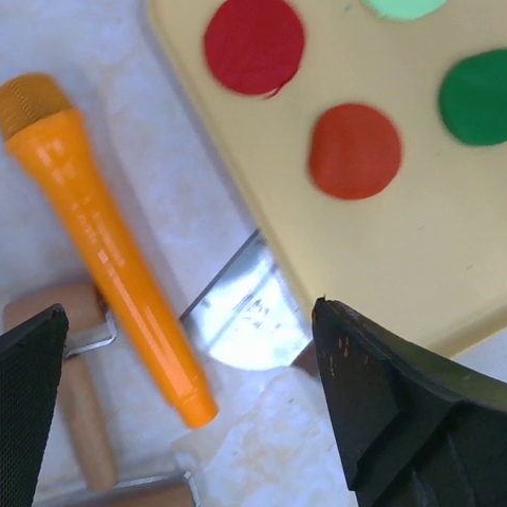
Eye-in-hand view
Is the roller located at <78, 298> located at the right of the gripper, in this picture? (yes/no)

No.

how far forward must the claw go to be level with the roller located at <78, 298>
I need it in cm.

7.5 cm.

